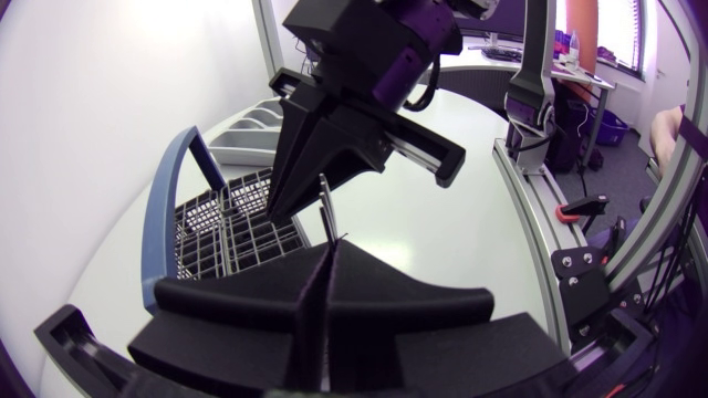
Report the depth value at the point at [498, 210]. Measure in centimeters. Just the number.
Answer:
33.8
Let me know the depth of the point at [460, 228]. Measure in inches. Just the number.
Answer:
12.9
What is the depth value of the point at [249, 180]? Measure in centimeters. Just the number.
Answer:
27.3
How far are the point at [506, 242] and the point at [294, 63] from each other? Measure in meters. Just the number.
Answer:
1.507
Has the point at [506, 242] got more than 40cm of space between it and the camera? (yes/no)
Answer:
No
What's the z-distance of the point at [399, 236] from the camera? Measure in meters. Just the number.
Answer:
0.336
